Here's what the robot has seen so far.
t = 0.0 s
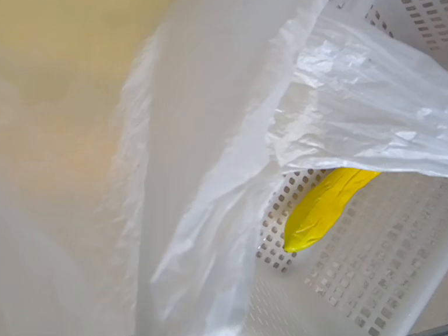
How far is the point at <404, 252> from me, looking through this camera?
41.3 centimetres
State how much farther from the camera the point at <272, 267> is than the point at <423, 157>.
25.7 centimetres
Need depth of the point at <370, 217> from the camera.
44.2 centimetres
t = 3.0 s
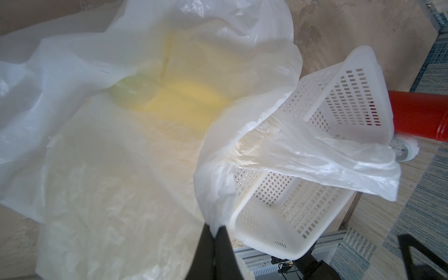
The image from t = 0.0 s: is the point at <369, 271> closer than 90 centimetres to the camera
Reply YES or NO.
YES
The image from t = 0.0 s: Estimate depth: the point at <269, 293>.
39.6 centimetres
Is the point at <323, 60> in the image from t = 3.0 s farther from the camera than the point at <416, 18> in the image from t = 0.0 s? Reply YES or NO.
NO
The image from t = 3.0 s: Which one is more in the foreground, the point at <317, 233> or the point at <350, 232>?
the point at <317, 233>
